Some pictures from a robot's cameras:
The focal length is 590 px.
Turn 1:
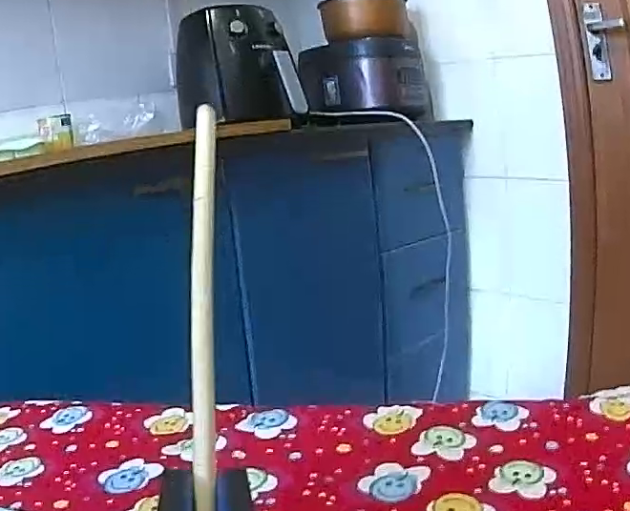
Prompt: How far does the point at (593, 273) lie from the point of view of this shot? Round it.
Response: approximately 1.3 meters

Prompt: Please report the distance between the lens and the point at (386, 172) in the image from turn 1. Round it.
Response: approximately 1.2 meters

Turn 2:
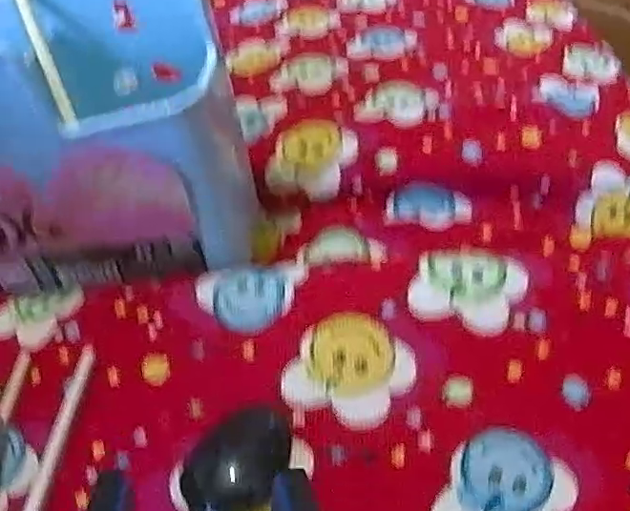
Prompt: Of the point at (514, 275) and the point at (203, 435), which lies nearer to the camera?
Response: the point at (203, 435)

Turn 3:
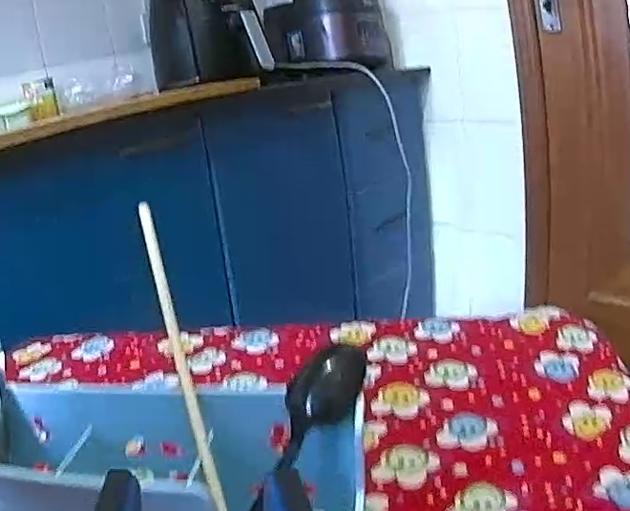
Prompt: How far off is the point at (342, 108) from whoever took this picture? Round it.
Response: approximately 1.3 meters

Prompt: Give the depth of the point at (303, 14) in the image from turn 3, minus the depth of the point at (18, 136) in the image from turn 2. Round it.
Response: 1.2 meters

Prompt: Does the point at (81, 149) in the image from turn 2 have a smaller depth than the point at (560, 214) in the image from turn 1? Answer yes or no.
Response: yes

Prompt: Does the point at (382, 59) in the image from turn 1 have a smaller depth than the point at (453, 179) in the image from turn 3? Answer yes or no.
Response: yes

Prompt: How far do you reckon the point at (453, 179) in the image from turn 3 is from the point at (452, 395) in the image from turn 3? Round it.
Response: approximately 1.3 meters

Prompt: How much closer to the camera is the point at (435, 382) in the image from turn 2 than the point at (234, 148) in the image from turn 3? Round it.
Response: 0.9 meters

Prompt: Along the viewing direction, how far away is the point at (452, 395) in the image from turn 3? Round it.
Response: approximately 0.4 meters

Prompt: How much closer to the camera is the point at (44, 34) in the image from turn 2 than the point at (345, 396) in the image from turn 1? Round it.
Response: 1.0 meters

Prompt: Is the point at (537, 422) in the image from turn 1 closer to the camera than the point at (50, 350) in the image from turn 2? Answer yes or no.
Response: no

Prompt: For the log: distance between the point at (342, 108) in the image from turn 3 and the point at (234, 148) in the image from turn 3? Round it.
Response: approximately 0.3 meters

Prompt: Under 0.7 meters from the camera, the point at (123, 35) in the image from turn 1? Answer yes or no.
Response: no

